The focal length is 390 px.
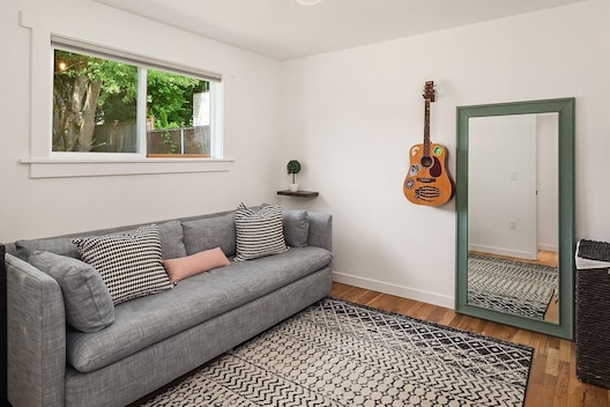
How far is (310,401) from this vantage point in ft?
6.67

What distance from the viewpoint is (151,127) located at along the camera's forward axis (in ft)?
10.7

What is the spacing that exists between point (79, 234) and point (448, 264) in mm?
2795

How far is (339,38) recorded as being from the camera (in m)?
3.41

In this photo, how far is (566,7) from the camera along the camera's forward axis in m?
2.58

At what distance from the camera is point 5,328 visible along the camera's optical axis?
1966 millimetres

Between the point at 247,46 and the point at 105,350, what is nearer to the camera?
the point at 105,350

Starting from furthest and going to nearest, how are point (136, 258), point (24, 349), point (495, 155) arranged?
1. point (495, 155)
2. point (136, 258)
3. point (24, 349)

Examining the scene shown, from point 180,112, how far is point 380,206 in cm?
201

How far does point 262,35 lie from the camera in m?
3.39

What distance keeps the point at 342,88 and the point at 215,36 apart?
1249mm

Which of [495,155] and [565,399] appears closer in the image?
[565,399]

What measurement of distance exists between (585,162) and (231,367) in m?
2.71

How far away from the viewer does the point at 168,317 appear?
2123mm

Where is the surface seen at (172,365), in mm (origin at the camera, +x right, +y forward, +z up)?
(-713, 2152, -881)

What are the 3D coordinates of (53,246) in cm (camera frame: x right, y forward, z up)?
(-146, 236, -25)

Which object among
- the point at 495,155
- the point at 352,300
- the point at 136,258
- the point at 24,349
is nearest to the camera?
the point at 24,349

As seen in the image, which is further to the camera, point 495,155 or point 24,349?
point 495,155

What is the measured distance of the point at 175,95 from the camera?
3.44 meters

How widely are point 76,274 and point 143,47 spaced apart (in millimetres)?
1932

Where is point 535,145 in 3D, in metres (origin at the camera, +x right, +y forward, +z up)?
(1.70, 2.73, 0.43)

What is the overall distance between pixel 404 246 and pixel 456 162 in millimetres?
895

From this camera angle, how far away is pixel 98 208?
9.31ft
